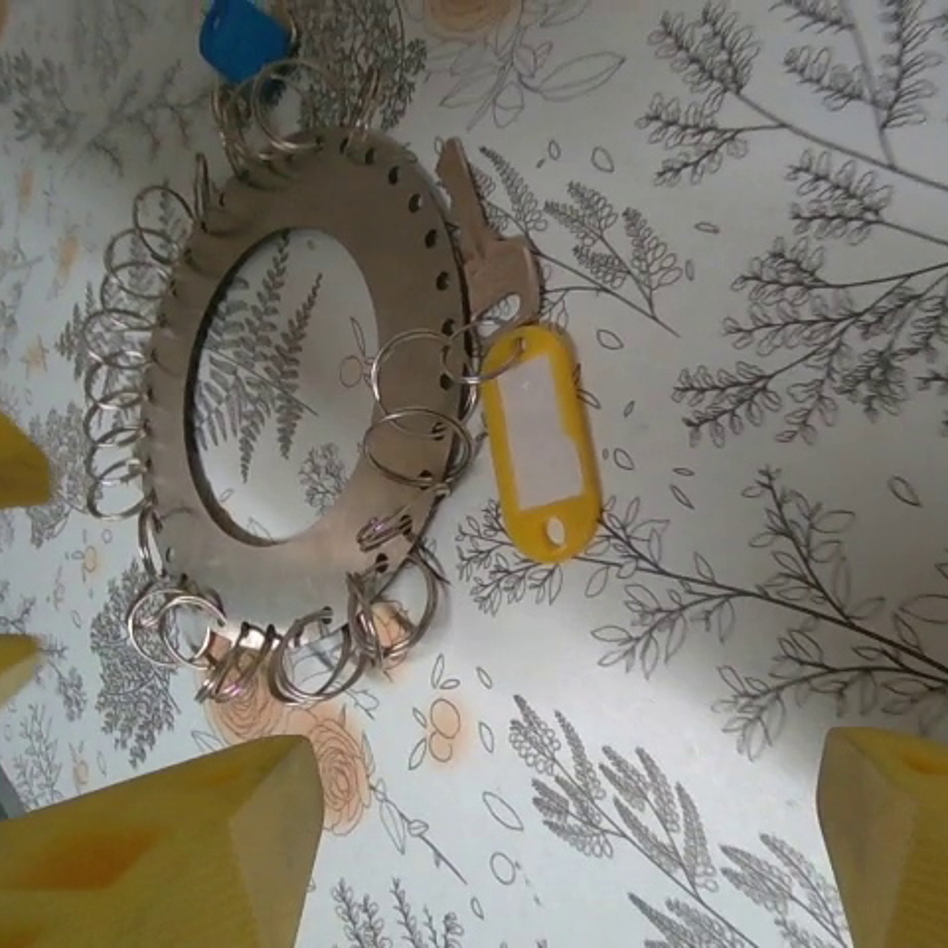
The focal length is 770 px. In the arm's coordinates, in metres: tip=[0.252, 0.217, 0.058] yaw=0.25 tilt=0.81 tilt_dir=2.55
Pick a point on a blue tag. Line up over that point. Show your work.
Blue tag: pixel (241, 36)
Where the gripper would land: (726, 710)
Gap right in the picture: about -0.134 m
Gap up in the picture: about 0.179 m
Picture right, in the arm's axes = (cos(yaw), sin(yaw)) = (cos(0.25), sin(0.25)) = (0.969, 0.247)
Picture up, in the arm's axes = (-sin(yaw), cos(yaw)) = (-0.247, 0.969)
Move = gap right * picture right + gap up * picture up = -0.134 * (0.969, 0.247) + 0.179 * (-0.247, 0.969) = (-0.174, 0.140) m
Target = tip + move = (0.252, 0.217) + (-0.174, 0.140) = (0.078, 0.357) m
Length of the move = sqrt((-0.174)^2 + 0.140^2) = 0.223 m
Lined up to begin with (within 0.02 m)? 0.223 >= 0.02, so no
